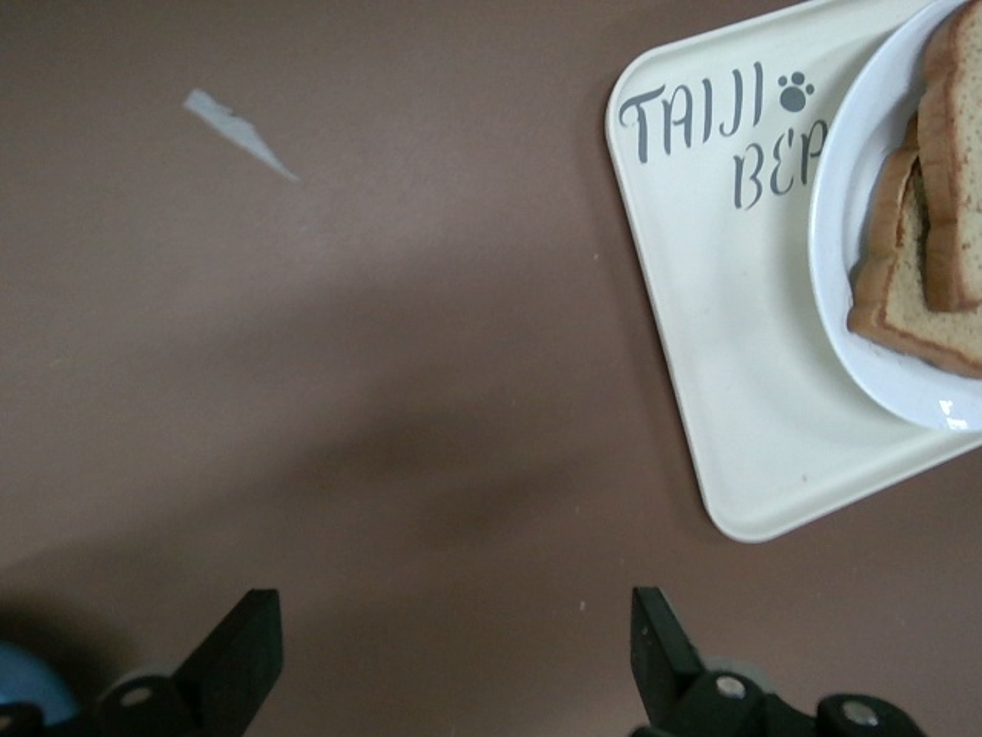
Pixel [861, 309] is 29 millimeters above the work surface.
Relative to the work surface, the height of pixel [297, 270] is 0 millimeters.
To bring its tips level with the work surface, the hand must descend 140 millimeters.
